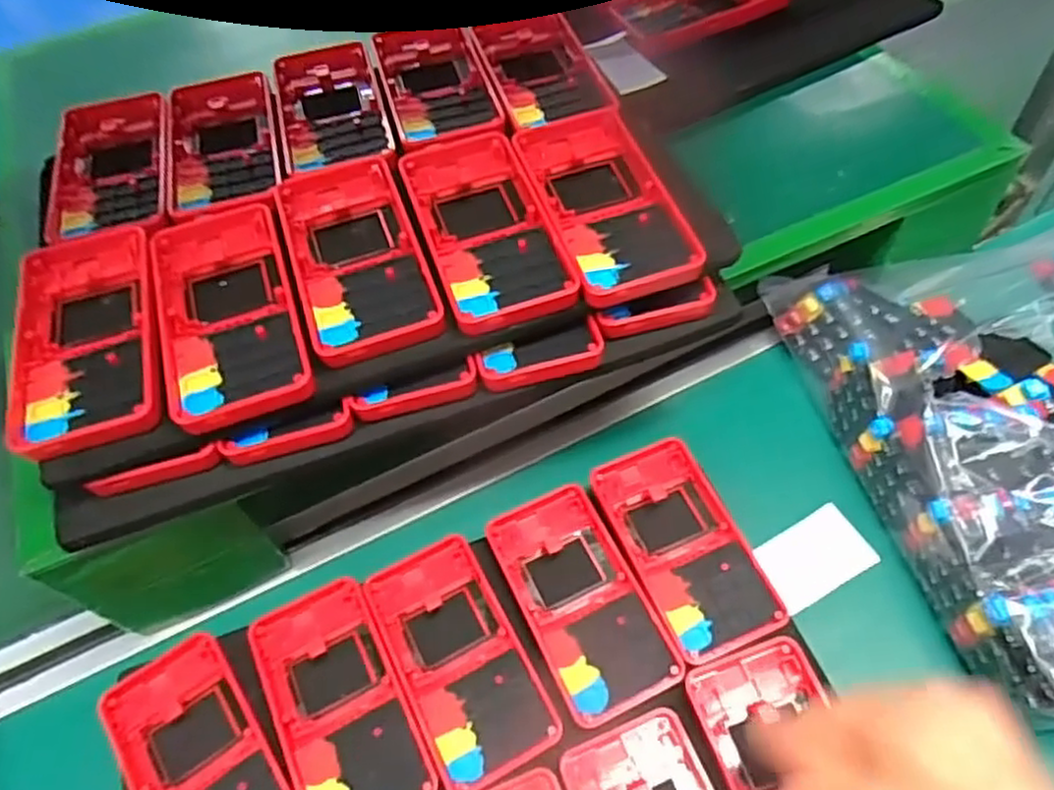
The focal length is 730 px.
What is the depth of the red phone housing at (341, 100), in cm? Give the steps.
Edges: (315, 49), (339, 164)
Physical span ~ 7.2 cm
Span in the image = sqrt((339 - 315)**2 + (164 - 49)**2) = 117 px
Distance from the camera = focal length * physical span / span in the image = 730 * 7.2 / 117 = 44.9 cm
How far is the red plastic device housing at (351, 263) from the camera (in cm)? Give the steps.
Edges: (332, 167), (386, 353)
Physical span ~ 9.9 cm
Span in the image = sqrt((386 - 332)**2 + (353 - 167)**2) = 194 px
Distance from the camera = focal length * physical span / span in the image = 730 * 9.9 / 194 = 37.3 cm
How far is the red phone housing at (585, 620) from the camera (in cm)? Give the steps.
Edges: (535, 499), (638, 705)
Physical span ~ 12.4 cm
Span in the image = sqrt((638 - 535)**2 + (705 - 499)**2) = 230 px
Distance from the camera = focal length * physical span / span in the image = 730 * 12.4 / 230 = 39.4 cm
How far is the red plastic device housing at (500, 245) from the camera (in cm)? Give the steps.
Edges: (456, 139), (526, 322)
Physical span ~ 10.1 cm
Span in the image = sqrt((526 - 456)**2 + (322 - 139)**2) = 196 px
Distance from the camera = focal length * physical span / span in the image = 730 * 10.1 / 196 = 37.6 cm
